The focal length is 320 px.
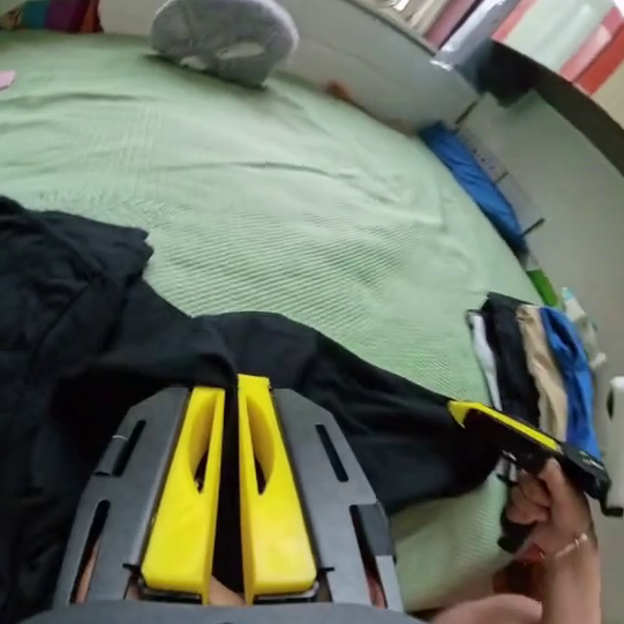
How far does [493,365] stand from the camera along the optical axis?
0.472 meters

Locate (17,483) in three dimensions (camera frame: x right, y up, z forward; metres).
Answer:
(-0.180, -0.098, 0.122)

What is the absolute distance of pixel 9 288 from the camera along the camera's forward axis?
0.183 metres

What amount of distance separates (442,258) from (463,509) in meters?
0.461

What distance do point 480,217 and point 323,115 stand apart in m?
0.608

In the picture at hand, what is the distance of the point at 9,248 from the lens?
203 mm

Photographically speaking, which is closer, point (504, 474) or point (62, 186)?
point (62, 186)

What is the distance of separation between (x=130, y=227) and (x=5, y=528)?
0.281 m

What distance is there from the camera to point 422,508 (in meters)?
0.298

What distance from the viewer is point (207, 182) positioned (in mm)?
402

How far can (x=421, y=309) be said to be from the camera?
0.490 meters

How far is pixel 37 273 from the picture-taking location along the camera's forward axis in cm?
19.9

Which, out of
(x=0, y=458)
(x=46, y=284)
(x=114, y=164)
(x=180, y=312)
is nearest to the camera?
(x=0, y=458)

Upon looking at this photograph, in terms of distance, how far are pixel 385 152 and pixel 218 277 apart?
2.683 ft

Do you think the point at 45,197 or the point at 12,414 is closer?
the point at 12,414

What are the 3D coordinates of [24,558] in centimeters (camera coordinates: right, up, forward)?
(-17.3, -14.4, 10.2)

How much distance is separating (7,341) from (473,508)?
0.511 metres

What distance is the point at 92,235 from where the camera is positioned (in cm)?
24.8

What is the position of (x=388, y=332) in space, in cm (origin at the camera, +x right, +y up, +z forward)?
(9.8, -2.4, 41.7)

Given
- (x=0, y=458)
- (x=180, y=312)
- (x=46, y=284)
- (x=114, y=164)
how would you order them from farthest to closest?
(x=114, y=164) → (x=180, y=312) → (x=46, y=284) → (x=0, y=458)

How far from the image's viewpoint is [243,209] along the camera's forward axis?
403mm

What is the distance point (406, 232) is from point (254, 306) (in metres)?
0.401

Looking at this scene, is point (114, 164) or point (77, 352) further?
point (114, 164)
